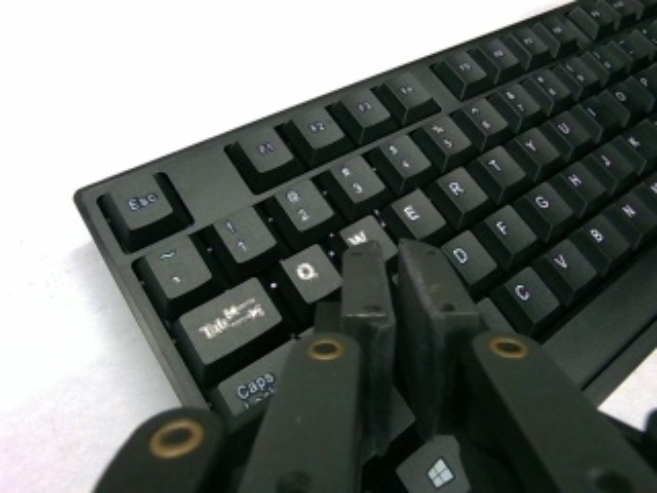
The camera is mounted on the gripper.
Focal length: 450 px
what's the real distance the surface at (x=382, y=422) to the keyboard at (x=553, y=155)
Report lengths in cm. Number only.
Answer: 12.1
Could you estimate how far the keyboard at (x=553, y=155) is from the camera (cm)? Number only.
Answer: 15.2
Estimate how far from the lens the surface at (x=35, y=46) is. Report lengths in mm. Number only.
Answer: 171
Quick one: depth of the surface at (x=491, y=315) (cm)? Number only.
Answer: 12.3
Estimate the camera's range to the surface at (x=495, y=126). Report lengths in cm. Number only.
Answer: 15.4
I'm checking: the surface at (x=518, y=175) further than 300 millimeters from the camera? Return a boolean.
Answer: false
